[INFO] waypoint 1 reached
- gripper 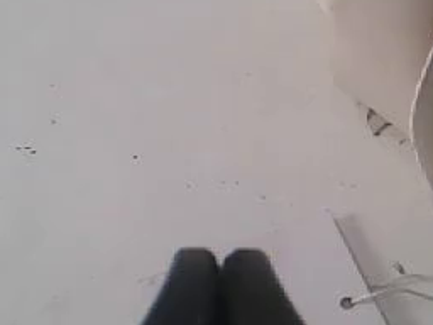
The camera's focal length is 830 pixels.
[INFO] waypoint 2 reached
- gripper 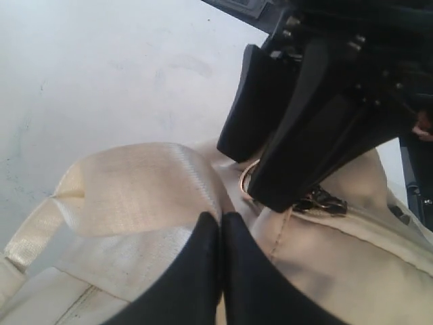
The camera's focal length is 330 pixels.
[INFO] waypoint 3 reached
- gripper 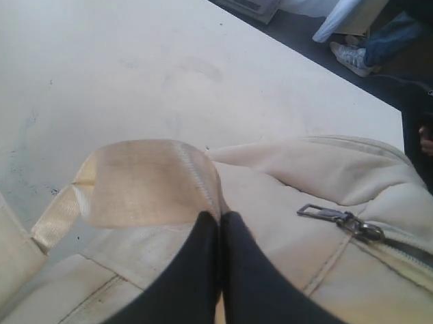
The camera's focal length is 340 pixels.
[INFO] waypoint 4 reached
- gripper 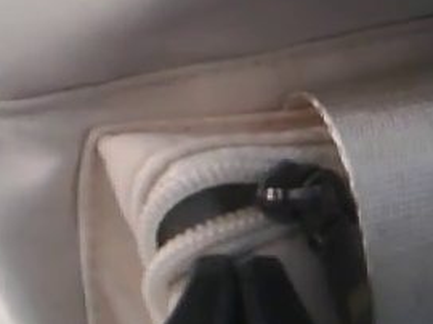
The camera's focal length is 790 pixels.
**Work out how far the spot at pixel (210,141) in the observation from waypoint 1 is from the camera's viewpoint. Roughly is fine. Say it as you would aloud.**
twenty-nine centimetres

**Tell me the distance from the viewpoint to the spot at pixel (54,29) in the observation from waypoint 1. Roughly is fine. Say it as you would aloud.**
thirty-four centimetres

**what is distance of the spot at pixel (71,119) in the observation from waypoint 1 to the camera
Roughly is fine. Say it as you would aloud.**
thirty centimetres

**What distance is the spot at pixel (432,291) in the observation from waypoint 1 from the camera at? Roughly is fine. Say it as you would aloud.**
twenty-five centimetres

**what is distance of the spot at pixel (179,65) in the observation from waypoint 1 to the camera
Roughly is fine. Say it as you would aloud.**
thirty-one centimetres

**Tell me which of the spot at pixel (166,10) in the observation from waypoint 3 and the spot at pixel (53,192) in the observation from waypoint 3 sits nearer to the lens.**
the spot at pixel (53,192) in the observation from waypoint 3

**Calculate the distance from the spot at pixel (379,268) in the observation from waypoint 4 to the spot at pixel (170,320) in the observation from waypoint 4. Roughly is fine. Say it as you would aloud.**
three centimetres

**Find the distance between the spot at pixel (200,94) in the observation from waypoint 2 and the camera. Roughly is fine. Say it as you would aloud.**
forty-five centimetres

